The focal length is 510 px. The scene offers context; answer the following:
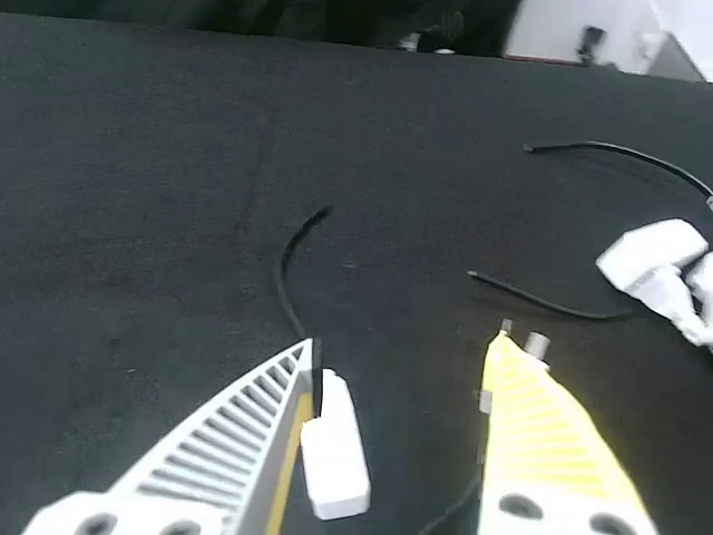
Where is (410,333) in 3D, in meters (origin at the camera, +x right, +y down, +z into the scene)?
(0.032, 0.035, 0.249)

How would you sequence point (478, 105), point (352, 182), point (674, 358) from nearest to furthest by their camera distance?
1. point (674, 358)
2. point (352, 182)
3. point (478, 105)

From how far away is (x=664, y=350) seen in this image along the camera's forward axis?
25.3cm

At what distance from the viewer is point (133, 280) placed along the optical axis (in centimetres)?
25.6

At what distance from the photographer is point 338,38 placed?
47.2 cm

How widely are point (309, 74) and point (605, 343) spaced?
263 millimetres

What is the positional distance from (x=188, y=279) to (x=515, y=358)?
0.184 m

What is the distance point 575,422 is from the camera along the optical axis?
9.4 cm

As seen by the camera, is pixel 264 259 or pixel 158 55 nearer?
pixel 264 259

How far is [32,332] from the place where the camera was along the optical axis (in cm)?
23.6

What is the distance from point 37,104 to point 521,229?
316mm

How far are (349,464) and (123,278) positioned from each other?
5.88 inches

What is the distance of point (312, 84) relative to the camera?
362mm

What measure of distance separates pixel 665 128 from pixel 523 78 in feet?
0.344

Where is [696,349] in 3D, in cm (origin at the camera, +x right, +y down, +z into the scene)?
(17.6, 4.3, 25.4)

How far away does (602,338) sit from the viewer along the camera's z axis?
255 mm

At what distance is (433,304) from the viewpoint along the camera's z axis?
0.260m

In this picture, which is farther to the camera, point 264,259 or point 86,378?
point 264,259

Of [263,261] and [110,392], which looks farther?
[263,261]

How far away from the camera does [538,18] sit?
1.252 meters

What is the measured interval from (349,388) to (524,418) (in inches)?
5.45

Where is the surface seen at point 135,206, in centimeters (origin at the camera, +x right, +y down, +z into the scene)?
(-11.8, -3.2, 28.5)

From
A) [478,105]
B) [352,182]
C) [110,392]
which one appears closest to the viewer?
[110,392]
